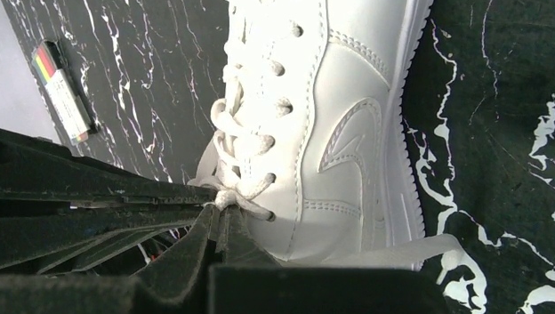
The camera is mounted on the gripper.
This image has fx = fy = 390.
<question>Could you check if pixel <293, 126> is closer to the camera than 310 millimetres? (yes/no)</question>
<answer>yes</answer>
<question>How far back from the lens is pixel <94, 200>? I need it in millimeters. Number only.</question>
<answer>133</answer>
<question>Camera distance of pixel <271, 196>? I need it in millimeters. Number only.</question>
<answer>141</answer>
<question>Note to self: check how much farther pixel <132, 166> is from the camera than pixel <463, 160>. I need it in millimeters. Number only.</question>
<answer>303</answer>
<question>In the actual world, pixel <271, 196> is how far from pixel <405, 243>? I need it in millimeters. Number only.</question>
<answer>86</answer>
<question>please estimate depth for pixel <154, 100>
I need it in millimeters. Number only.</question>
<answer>383</answer>
